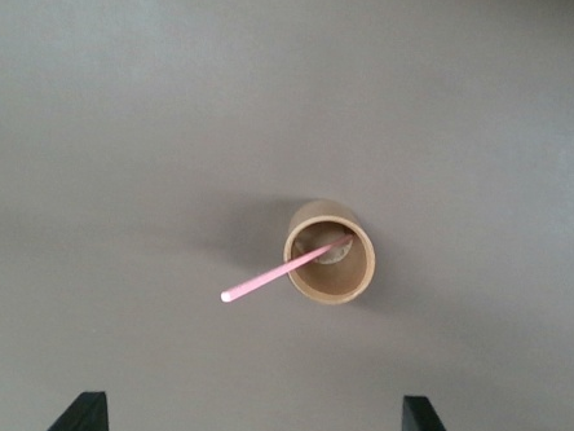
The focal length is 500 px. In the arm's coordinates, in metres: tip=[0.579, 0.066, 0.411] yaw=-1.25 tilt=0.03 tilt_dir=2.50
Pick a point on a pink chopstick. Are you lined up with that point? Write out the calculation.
Pink chopstick: pixel (261, 280)
Where the gripper would land: (285, 248)
Gap right in the image ≈ -0.020 m
Gap up in the image ≈ -0.021 m
Image right, in the arm's axes = (cos(yaw), sin(yaw)) = (cos(-1.25), sin(-1.25)) = (0.315, -0.949)
Image up, in the arm's axes = (-sin(yaw), cos(yaw)) = (0.949, 0.315)
Move = gap right × image right + gap up × image up = -0.020 × (0.315, -0.949) + (-0.021) × (0.949, 0.315) = (-0.026, 0.012) m
New position = tip + move = (0.579, 0.066) + (-0.026, 0.012) = (0.553, 0.078) m
Length of the move = √((-0.026)² + 0.012²) = 0.029 m
Lined up (within 0.02 m)? 0.029 ≥ 0.02, so no
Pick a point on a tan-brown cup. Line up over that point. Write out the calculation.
Tan-brown cup: pixel (336, 281)
Where the gripper would land: (285, 248)
Gap right in the image ≈ 0.049 m
Gap up in the image ≈ -0.044 m
Image right, in the arm's axes = (cos(yaw), sin(yaw)) = (cos(-1.25), sin(-1.25)) = (0.315, -0.949)
Image up, in the arm's axes = (-sin(yaw), cos(yaw)) = (0.949, 0.315)
Move = gap right × image right + gap up × image up = 0.049 × (0.315, -0.949) + (-0.044) × (0.949, 0.315) = (-0.026, -0.060) m
New position = tip + move = (0.579, 0.066) + (-0.026, -0.060) = (0.553, 0.006) m
Length of the move = √((-0.026)² + (-0.060)²) = 0.065 m
Lined up to begin with (within 0.02 m)? 0.065 ≥ 0.02, so no
